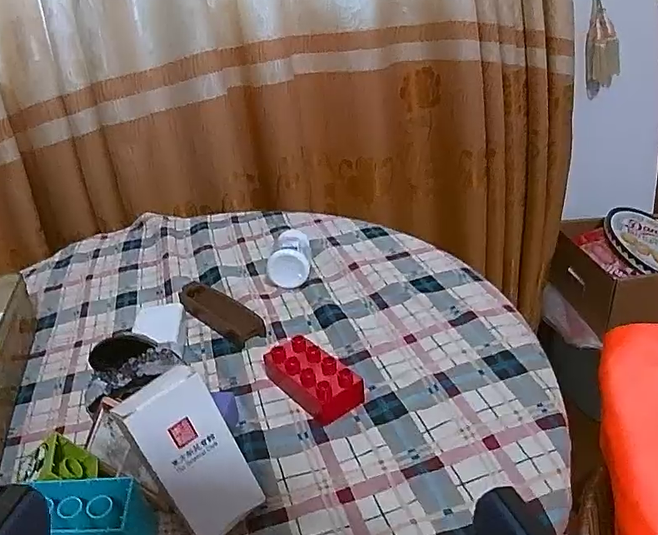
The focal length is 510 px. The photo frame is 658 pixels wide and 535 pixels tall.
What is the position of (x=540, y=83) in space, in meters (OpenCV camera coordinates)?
(0.369, -0.323, 0.792)

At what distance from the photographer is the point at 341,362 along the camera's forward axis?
0.332 metres

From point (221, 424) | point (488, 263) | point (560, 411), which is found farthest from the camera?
point (488, 263)

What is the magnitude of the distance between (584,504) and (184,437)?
1.293ft

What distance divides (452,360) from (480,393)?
0.035 metres

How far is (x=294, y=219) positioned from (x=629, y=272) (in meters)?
0.724

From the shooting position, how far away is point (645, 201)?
3.925 ft

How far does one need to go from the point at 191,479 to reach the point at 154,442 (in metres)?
0.025

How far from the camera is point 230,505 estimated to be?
0.703 feet

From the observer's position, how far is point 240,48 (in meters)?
0.681

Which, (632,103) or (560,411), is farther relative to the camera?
(632,103)

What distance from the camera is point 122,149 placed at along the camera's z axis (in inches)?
26.23

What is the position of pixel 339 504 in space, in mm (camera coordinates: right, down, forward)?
(7, 112, 227)

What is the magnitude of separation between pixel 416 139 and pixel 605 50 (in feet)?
1.717

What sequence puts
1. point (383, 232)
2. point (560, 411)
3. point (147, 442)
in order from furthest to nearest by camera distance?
1. point (383, 232)
2. point (560, 411)
3. point (147, 442)

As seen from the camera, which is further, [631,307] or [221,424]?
[631,307]

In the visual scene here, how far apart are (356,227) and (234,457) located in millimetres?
314

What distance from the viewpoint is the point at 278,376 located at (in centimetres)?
31.1

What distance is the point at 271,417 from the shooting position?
292 mm

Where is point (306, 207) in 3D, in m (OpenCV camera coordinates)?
(-0.033, -0.093, 0.798)

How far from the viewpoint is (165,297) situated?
0.437 metres

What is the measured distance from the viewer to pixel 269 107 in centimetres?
71.7

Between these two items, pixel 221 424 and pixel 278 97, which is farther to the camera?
pixel 278 97
